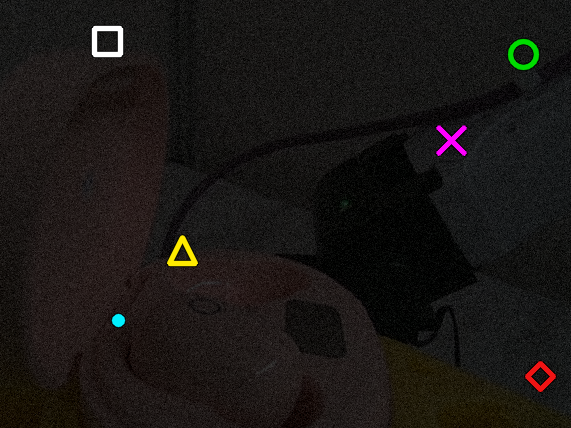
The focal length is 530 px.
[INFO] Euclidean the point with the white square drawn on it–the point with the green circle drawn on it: 53.5 cm
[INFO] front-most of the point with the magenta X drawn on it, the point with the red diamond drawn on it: the point with the magenta X drawn on it
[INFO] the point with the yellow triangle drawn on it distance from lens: 68.6 cm
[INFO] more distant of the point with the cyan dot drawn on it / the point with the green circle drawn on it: the point with the green circle drawn on it
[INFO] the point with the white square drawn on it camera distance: 72.5 cm
